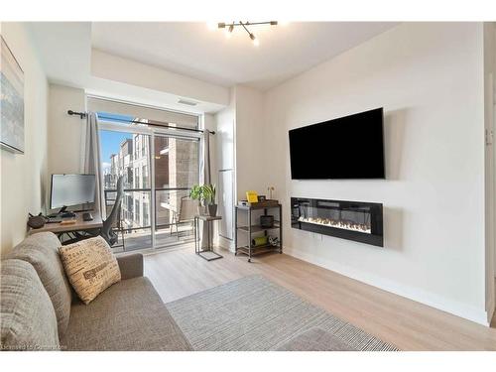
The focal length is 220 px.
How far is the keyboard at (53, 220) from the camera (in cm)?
236.4
